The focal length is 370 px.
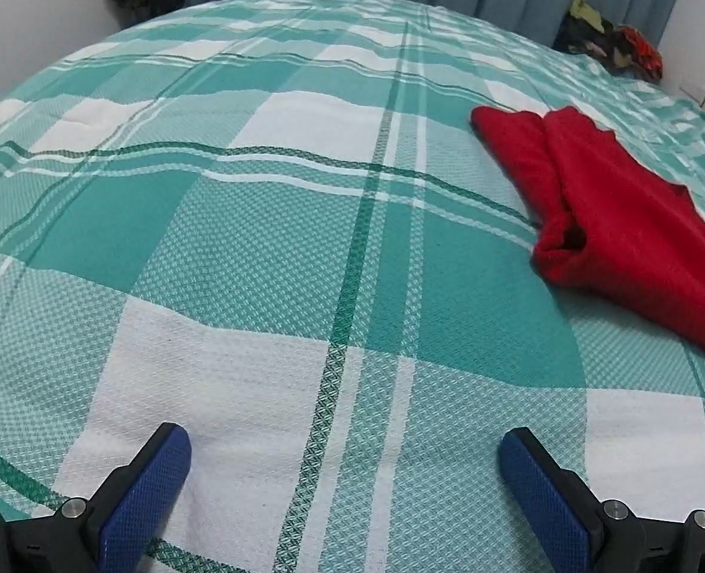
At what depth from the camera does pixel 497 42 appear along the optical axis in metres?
0.673

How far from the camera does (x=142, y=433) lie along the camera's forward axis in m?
0.075

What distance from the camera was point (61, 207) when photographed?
0.438 feet

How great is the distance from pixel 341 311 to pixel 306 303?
1.1cm

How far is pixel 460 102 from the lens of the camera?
262mm

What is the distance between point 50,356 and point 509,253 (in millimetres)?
170

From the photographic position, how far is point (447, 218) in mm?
149

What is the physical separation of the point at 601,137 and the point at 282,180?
0.980 feet

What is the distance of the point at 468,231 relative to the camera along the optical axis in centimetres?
14.6

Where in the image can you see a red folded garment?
(641, 241)

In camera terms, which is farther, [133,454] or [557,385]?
[557,385]

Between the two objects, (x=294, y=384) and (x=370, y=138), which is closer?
(x=294, y=384)

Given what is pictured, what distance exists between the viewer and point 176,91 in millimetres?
224

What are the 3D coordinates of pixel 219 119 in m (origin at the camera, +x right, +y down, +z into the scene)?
(-0.077, -0.100, 0.192)

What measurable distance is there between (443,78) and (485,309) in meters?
0.281

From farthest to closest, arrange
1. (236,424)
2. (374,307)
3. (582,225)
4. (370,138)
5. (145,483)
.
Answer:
1. (370,138)
2. (582,225)
3. (374,307)
4. (236,424)
5. (145,483)

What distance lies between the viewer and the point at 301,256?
12.3 centimetres

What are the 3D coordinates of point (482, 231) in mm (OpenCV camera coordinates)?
(55, -24, 148)
